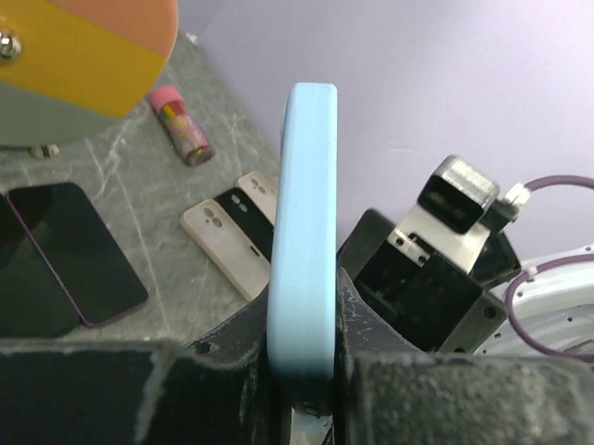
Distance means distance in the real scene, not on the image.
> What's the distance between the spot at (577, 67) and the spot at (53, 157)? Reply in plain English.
Best guess: 0.768 metres.
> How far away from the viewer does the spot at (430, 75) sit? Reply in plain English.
I'd estimate 0.718 metres.
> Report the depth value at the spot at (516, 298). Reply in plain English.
Roughly 0.382 metres from the viewpoint.
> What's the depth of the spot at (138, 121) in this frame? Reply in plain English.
Looks like 0.577 metres.
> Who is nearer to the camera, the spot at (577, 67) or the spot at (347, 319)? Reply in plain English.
The spot at (347, 319) is closer to the camera.
